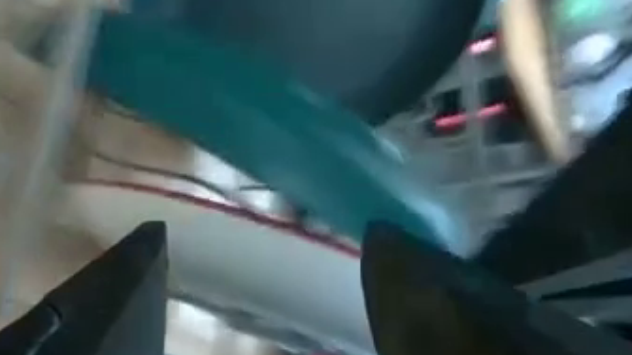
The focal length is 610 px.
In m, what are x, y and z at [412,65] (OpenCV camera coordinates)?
(0.049, -0.059, 0.333)

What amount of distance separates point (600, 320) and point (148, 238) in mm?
151

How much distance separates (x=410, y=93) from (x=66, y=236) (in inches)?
7.53

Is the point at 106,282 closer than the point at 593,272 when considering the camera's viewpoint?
Yes

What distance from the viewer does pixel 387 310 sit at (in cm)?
9.5

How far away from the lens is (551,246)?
188mm

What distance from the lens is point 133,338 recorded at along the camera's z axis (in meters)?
0.080

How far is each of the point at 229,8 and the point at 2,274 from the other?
0.160m

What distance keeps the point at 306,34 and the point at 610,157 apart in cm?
16.1

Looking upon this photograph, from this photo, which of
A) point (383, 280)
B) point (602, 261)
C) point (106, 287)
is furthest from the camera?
point (602, 261)

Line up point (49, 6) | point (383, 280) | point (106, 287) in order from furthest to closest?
point (49, 6) → point (383, 280) → point (106, 287)

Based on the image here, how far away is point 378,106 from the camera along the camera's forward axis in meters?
0.342

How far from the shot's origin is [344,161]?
0.176m

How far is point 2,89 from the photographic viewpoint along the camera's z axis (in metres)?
0.264

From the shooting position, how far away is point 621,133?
197 mm

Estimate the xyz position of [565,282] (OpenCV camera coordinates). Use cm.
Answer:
(6.7, 2.9, 18.4)

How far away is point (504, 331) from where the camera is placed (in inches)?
2.79

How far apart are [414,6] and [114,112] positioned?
0.548 ft

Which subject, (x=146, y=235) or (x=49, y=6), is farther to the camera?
(x=49, y=6)

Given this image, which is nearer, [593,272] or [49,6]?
[593,272]

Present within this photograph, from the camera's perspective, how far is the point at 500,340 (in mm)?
69

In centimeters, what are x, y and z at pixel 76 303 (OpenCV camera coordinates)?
(-2.8, 1.5, 7.1)

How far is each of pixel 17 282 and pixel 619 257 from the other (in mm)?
225
